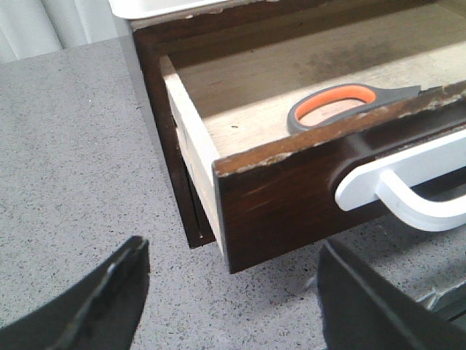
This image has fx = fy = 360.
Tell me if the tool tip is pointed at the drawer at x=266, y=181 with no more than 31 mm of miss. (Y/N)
Y
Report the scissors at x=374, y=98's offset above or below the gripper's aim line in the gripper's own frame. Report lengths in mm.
It's 21 mm up.
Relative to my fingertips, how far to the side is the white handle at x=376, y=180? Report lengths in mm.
67 mm right, approximately.
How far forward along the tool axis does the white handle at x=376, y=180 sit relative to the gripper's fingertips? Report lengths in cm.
That'd be 5.4 cm.
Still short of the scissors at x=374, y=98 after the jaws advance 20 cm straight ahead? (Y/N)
N
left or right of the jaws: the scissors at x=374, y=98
I'm going with right.
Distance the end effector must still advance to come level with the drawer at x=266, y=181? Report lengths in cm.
It's 3.5 cm.
